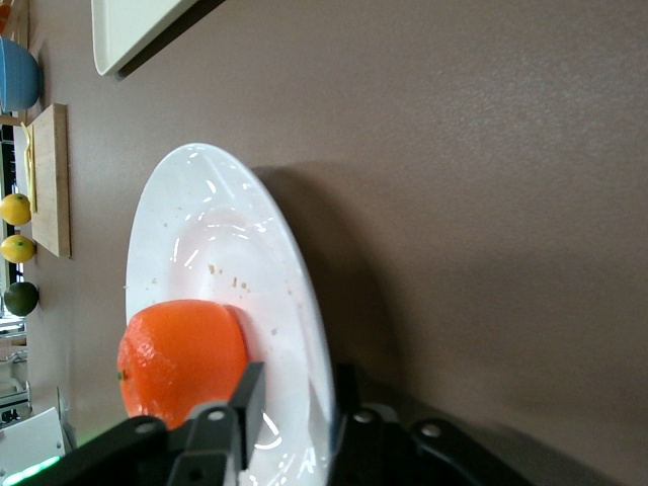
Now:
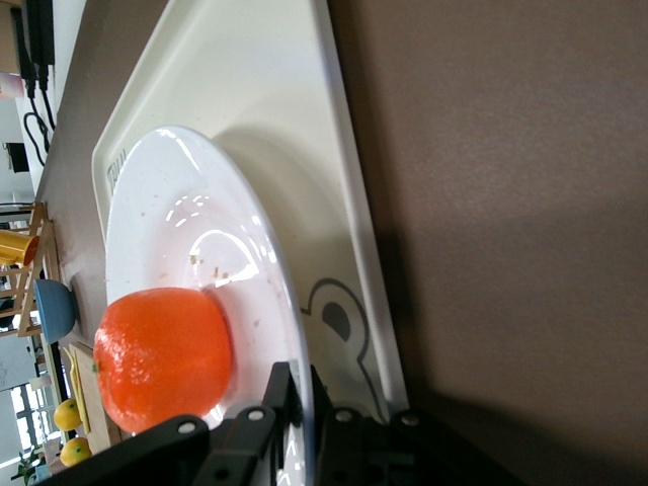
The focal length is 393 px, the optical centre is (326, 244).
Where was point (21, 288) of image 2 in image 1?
out of view
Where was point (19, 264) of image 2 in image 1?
out of view
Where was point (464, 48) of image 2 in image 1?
out of view
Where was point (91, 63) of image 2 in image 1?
out of view
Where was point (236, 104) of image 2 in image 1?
out of view
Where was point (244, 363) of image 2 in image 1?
out of view
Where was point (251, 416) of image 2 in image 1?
on the gripper
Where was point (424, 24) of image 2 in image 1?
out of view
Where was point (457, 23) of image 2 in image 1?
out of view
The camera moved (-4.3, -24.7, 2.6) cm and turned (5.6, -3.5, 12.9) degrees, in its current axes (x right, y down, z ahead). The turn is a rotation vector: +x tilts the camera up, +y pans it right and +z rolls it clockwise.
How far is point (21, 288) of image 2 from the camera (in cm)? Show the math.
Same point in image 1: out of view, so can't triangulate
Depth by eye ≈ 88.6 cm
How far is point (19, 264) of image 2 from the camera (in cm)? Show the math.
Same point in image 1: out of view, so can't triangulate
Depth by eye ≈ 88.7 cm
